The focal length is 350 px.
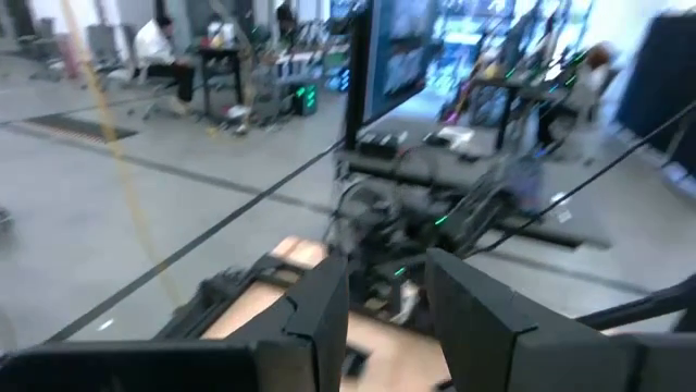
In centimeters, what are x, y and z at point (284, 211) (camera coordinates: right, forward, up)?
(-50.8, 269.7, -9.4)

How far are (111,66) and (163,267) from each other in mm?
4865

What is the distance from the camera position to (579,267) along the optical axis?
2.319 metres

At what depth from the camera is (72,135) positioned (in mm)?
3677

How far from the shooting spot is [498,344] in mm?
63

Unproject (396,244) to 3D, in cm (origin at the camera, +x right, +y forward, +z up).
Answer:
(6.7, 51.9, -6.6)

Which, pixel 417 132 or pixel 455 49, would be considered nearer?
pixel 417 132

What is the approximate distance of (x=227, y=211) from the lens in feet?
8.632

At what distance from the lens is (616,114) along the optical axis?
4.681 meters

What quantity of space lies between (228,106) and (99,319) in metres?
3.356

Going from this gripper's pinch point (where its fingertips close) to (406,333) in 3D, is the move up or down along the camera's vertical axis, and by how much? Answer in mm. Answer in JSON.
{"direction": "down", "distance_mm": 232}

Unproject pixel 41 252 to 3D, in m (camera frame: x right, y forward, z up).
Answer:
(-1.815, 2.047, -0.309)

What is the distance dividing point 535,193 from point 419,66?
0.609 m

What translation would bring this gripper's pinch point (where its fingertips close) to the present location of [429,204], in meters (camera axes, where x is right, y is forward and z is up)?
(0.107, 0.420, 0.012)

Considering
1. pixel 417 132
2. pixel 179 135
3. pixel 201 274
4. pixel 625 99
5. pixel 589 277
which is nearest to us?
pixel 417 132

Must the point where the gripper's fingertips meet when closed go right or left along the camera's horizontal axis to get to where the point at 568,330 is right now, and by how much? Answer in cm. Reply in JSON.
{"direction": "right", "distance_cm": 2.6}

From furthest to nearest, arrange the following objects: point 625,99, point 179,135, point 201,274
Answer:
point 625,99
point 179,135
point 201,274

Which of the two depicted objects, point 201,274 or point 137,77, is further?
point 137,77

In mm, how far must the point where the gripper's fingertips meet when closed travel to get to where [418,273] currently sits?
444

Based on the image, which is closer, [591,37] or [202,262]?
[202,262]

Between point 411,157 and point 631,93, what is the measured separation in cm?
489.1

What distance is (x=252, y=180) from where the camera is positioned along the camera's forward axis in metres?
3.137

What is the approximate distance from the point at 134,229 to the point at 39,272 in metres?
0.540

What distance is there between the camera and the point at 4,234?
2.163m

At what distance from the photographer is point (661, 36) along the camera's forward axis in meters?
4.029

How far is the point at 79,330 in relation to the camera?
1.596m

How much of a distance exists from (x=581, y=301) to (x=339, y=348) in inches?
95.62
